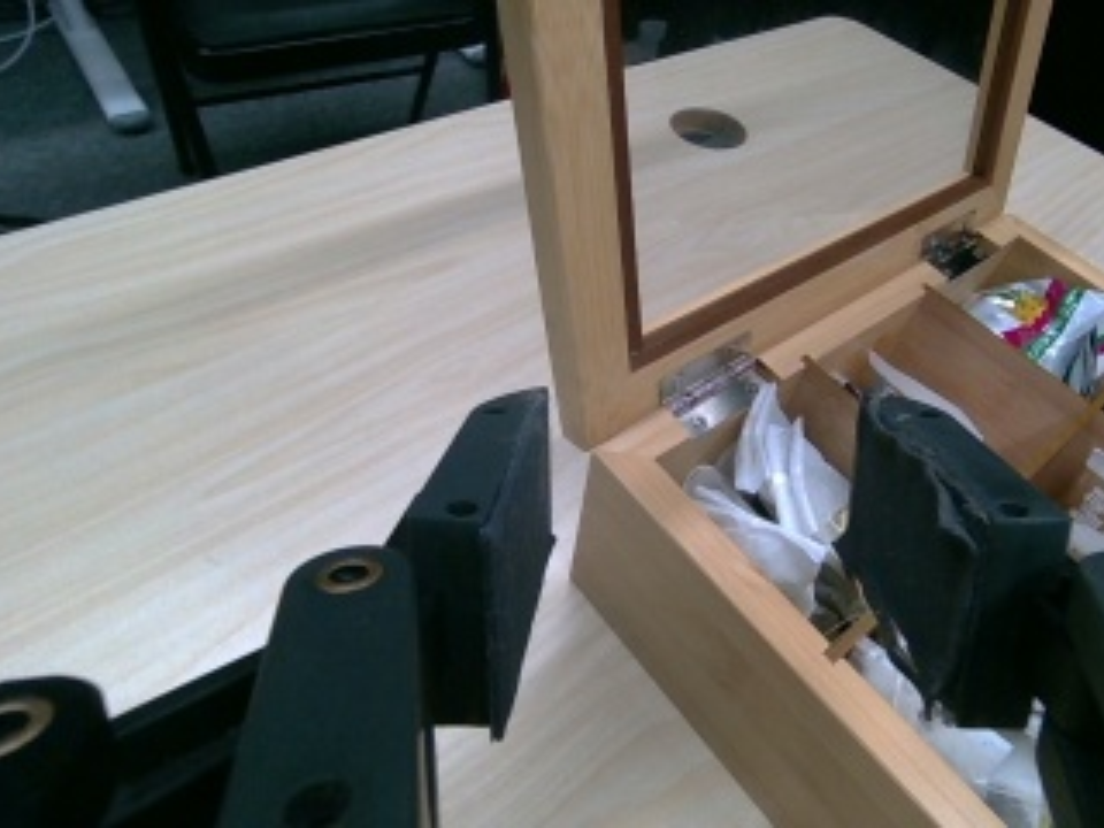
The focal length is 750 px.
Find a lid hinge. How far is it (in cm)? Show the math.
Location: (708, 388)
Edges: (696, 358), (729, 415)
Size in the image = √((729 − 696)² + (415 − 358)²) = 66 px
Actual size ≈ 2.0 cm
Distance = focal length × actual size / size in the image = 750 × 2.0 / 66 = 22.7 cm
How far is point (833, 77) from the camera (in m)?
0.23
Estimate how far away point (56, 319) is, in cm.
30.0
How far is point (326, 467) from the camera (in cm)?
27.5
